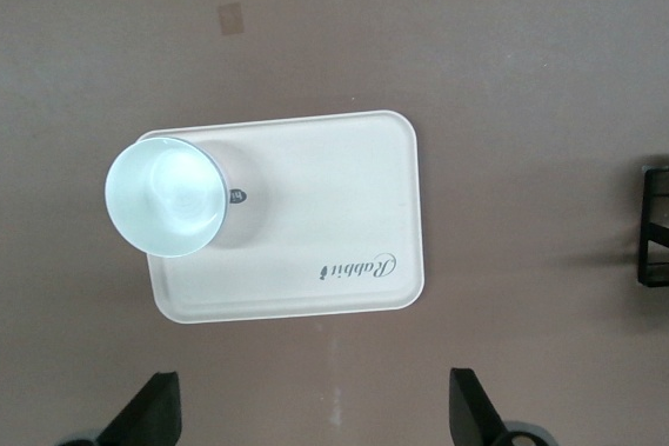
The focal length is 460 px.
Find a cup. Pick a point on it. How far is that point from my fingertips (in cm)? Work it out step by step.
Where the fingertips would meet: at (317, 378), depth ~ 16.4 cm
Cup: at (168, 195), depth ~ 49.0 cm
Forward = object depth - fingertip depth = 49.0 - 16.4 = 32.6 cm
Right of the fingertips ~ -18.0 cm
Down from the fingertips ~ -7.3 cm
Straight-line distance = sqrt(forward**2 + right**2 + down**2) = sqrt(32.6**2 + (-18.0)**2 + (-7.3)**2) = 37.9 cm
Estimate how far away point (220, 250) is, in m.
0.514
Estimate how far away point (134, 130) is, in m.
0.491
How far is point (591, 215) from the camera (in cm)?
49.8
